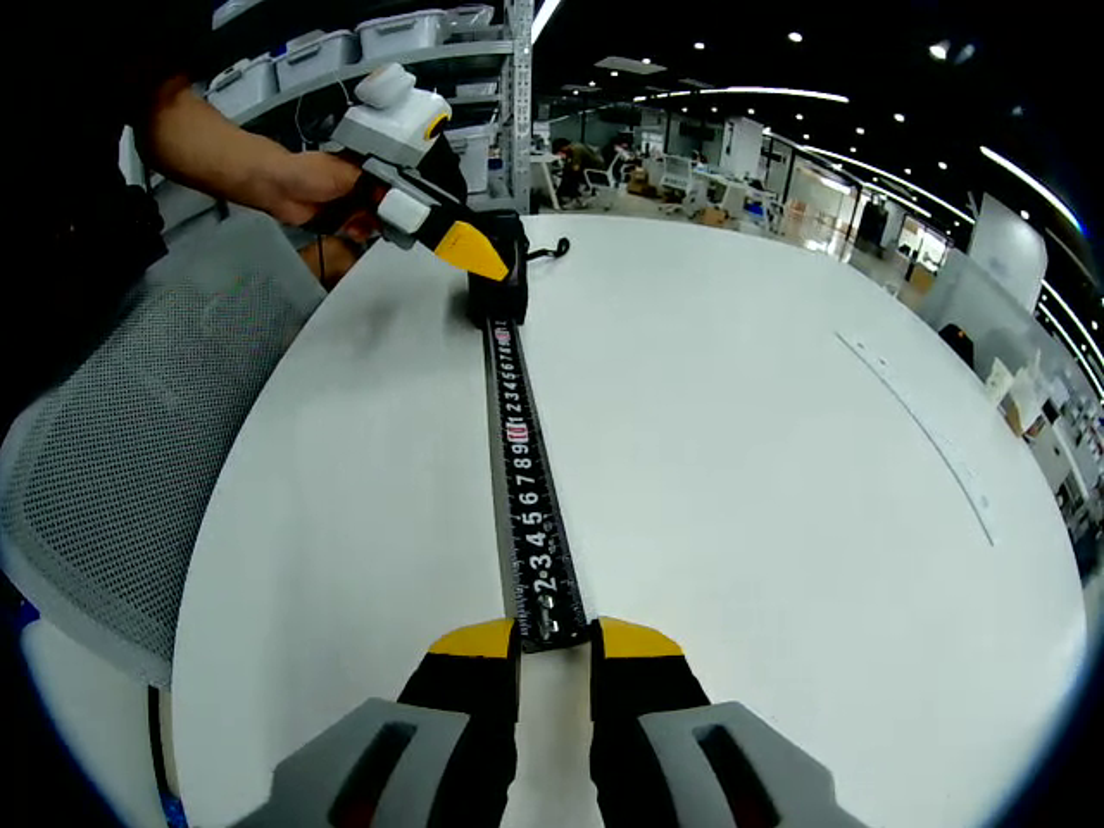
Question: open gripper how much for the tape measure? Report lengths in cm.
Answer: Approx. 2.6cm.

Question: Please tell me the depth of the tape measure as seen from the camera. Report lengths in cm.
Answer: Approx. 11.6cm.

